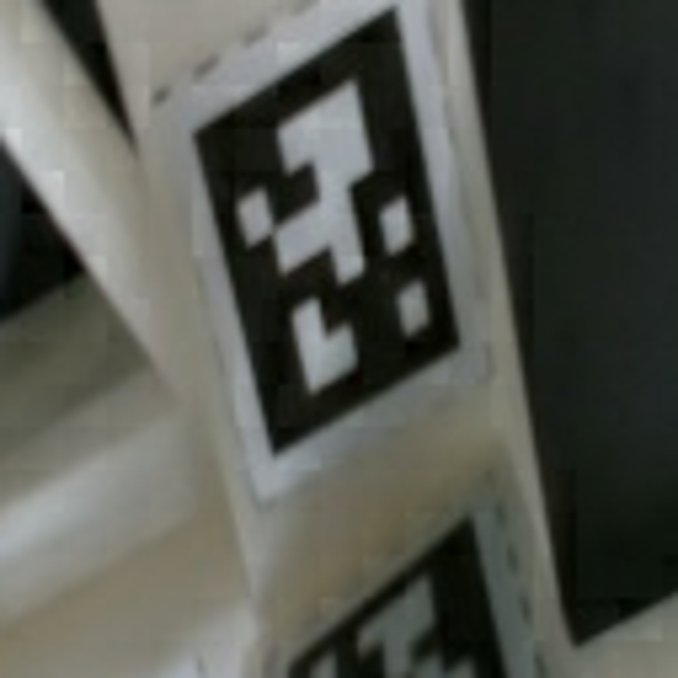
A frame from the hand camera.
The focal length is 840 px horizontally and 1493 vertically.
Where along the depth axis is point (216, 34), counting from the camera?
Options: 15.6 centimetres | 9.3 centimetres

9.3 centimetres

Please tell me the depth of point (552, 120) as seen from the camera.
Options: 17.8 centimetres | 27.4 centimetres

17.8 centimetres

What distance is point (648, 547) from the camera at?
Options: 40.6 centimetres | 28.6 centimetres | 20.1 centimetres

20.1 centimetres

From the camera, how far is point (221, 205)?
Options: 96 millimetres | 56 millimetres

96 millimetres

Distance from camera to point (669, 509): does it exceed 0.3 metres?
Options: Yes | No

No

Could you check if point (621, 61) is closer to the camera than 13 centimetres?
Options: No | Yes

No

